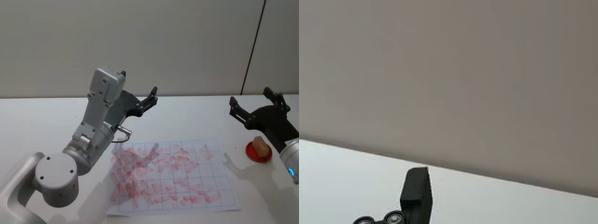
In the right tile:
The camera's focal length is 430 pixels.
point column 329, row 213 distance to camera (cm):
46.2
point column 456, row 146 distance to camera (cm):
50.5
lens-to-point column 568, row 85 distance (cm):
41.2
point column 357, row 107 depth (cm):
53.3
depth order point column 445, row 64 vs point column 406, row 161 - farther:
point column 406, row 161
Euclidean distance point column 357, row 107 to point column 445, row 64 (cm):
13.7
